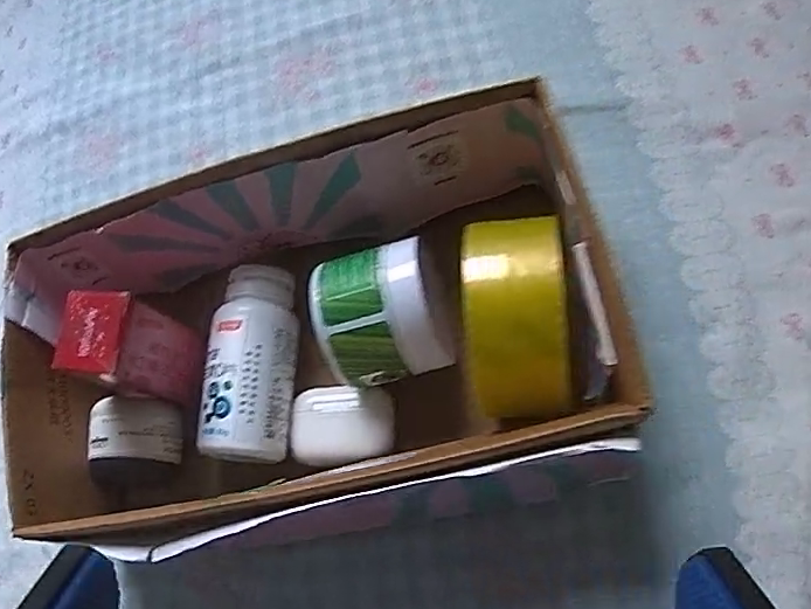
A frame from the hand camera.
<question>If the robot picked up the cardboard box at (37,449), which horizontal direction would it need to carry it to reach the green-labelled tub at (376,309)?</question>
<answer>right</answer>
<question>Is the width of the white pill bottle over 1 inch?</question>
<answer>yes</answer>
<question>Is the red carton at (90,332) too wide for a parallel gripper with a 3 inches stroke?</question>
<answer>no</answer>
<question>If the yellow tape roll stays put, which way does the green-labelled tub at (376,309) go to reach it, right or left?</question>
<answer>right</answer>
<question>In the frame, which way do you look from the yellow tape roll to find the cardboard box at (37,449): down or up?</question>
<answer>down</answer>
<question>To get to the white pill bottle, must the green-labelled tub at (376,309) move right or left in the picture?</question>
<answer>left</answer>
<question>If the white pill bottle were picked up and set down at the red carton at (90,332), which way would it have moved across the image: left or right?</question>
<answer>left</answer>
